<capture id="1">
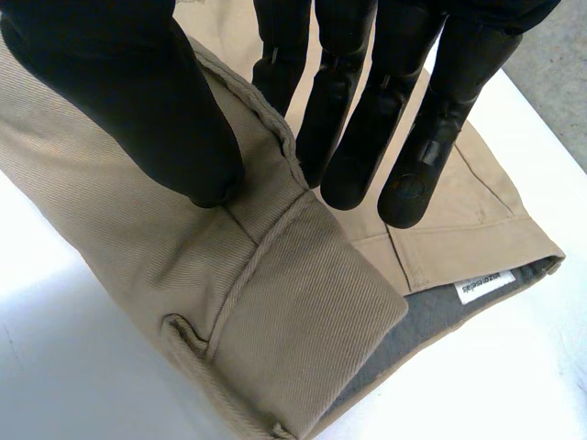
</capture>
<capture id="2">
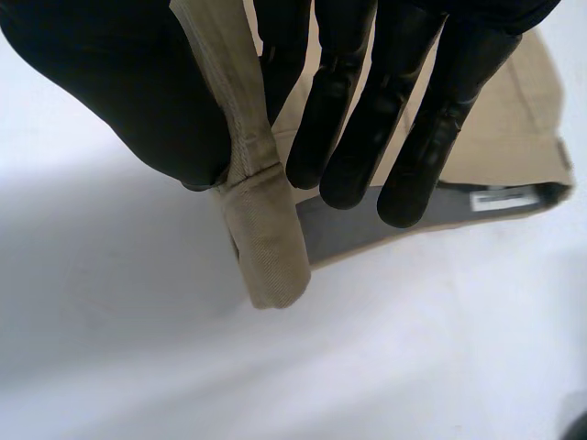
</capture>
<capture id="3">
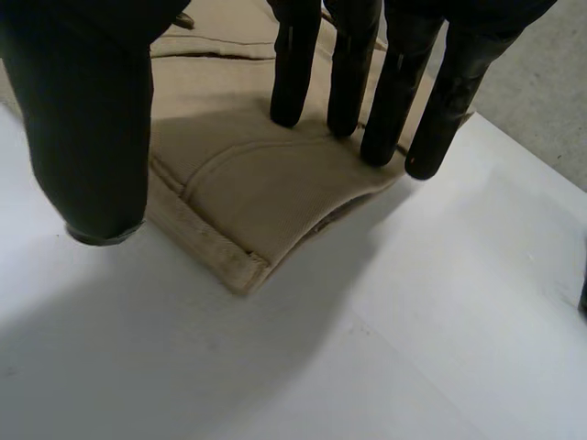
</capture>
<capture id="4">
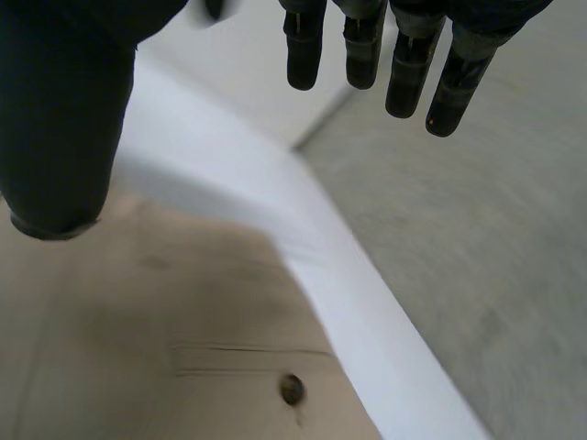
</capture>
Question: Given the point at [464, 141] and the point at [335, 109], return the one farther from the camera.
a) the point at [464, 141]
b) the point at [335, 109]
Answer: b

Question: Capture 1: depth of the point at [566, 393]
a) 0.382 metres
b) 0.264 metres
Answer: b

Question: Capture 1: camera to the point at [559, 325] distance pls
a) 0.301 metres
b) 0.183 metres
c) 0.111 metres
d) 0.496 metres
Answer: a

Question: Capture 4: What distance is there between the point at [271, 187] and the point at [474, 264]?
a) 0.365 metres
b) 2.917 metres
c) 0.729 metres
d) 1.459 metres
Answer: a

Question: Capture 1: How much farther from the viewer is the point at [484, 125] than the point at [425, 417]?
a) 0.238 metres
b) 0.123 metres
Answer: a

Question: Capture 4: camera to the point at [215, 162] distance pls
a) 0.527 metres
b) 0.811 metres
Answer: a

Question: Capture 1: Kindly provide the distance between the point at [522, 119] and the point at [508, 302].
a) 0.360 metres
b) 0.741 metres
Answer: a

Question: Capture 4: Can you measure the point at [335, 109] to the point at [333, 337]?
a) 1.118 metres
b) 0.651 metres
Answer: b

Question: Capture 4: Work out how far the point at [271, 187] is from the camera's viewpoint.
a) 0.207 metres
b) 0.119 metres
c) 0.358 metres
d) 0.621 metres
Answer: d

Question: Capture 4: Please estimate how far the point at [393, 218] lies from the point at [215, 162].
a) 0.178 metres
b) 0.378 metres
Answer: b

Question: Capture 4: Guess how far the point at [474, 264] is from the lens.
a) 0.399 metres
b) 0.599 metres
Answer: b

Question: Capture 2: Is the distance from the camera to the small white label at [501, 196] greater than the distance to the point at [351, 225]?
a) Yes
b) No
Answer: a

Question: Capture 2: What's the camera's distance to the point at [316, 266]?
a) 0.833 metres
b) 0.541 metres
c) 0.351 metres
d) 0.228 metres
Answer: d

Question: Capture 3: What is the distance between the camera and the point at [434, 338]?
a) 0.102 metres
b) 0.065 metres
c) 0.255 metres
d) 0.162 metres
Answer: d

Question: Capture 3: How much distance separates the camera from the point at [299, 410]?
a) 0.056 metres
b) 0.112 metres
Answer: b

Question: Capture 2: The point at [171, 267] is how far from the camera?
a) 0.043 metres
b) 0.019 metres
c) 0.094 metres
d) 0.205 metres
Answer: d

